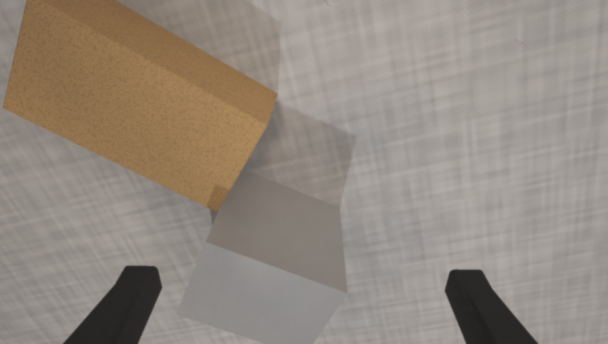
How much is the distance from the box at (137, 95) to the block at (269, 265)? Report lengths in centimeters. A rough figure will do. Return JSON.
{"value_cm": 11}
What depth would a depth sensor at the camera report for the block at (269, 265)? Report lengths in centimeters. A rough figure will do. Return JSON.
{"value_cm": 20}
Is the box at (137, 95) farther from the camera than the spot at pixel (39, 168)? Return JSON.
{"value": false}
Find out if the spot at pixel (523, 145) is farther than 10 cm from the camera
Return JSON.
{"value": true}
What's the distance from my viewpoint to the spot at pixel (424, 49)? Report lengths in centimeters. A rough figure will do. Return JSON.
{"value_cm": 23}
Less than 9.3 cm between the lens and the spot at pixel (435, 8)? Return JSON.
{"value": false}
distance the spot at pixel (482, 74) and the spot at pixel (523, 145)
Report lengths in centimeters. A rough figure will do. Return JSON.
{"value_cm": 6}
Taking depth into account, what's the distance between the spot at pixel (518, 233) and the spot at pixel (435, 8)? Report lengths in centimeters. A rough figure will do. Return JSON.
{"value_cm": 18}
